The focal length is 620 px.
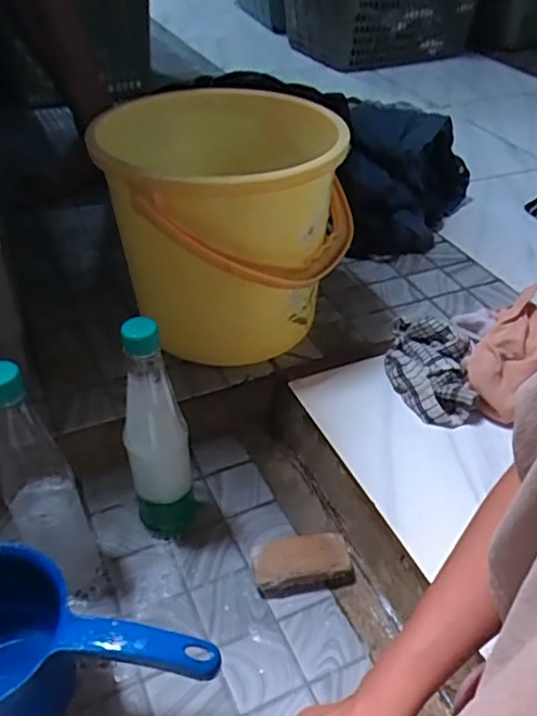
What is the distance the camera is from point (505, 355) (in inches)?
26.78

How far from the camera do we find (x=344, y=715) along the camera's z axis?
0.384 meters

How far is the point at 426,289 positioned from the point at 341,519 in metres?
0.393

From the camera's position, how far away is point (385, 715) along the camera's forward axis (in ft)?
1.212

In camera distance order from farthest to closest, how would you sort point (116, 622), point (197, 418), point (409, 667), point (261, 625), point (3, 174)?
point (3, 174) → point (197, 418) → point (261, 625) → point (116, 622) → point (409, 667)

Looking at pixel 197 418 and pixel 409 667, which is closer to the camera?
pixel 409 667

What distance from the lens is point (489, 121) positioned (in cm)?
145.3

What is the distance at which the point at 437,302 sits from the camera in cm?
87.4

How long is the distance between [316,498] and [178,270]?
0.296 m

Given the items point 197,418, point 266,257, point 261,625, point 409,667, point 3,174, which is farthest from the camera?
point 3,174

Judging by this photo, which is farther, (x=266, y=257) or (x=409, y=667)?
(x=266, y=257)

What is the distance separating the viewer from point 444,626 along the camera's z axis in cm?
38.0

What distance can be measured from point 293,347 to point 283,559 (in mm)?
279

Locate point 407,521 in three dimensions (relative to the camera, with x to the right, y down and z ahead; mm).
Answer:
(137, 162, 601)

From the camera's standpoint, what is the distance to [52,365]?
770 millimetres

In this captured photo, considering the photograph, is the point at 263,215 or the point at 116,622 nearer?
the point at 116,622

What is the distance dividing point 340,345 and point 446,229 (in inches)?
13.93

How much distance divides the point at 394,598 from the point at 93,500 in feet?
1.129

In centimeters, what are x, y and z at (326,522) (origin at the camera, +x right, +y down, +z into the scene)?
(6.4, 18.2, 67.1)

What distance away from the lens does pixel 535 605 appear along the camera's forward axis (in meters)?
0.238

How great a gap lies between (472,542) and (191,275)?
423mm

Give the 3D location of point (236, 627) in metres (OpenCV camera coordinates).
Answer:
(-0.031, 0.258, 0.580)

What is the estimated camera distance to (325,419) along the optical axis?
2.287ft
